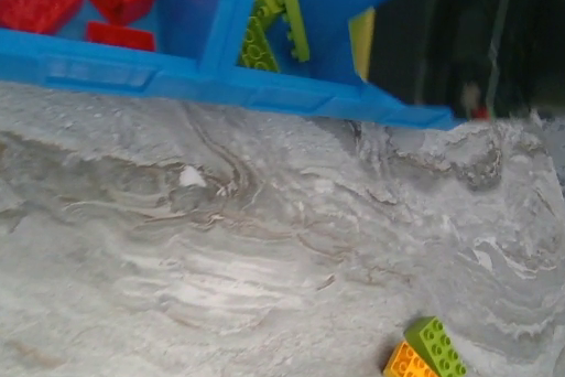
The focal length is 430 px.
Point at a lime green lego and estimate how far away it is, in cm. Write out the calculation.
Position in the image: (427, 338)
Edge pixels: (415, 322), (462, 376)
Span in the image = √((462 − 415)² + (376 − 322)²) = 72 px
Actual span ≈ 6.6 cm
Distance = focal length × actual span / span in the image = 430 × 6.6 / 72 = 39.4 cm
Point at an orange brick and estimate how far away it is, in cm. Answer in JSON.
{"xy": [408, 372], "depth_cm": 37.8}
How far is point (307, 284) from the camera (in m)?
0.370
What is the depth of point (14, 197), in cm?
27.6
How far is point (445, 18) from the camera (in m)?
0.192
